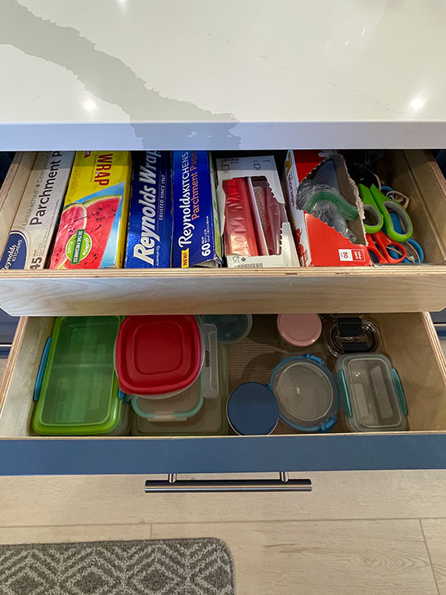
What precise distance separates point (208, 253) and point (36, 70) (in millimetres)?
291

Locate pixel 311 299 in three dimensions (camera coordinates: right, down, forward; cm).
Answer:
(12, 0, 62)

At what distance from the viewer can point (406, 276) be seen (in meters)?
0.56

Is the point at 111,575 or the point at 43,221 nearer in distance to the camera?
the point at 43,221

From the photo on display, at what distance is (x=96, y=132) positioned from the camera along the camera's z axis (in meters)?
0.48

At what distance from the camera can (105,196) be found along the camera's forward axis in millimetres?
640

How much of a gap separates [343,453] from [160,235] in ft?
1.12

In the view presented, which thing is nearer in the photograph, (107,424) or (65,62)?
(65,62)

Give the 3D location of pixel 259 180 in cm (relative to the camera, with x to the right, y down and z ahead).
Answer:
(5, -17, 67)

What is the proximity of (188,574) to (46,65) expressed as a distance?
3.23ft

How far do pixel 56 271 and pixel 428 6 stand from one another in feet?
1.94

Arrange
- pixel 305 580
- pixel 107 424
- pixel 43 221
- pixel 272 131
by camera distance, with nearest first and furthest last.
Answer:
pixel 272 131, pixel 43 221, pixel 107 424, pixel 305 580

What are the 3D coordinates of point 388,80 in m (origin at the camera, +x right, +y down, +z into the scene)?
(0.19, -0.25, 0.51)

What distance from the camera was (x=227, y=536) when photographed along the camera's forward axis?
1.06 m

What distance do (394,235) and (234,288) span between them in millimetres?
242

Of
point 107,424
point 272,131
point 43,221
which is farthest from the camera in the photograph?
point 107,424

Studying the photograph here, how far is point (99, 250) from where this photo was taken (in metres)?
0.59

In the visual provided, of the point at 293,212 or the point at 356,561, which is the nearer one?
the point at 293,212

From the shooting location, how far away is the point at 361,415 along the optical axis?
0.81m

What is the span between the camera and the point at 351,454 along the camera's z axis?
493 mm

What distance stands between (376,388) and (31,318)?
59cm

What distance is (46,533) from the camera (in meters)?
1.06

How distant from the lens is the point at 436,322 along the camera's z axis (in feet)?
3.45
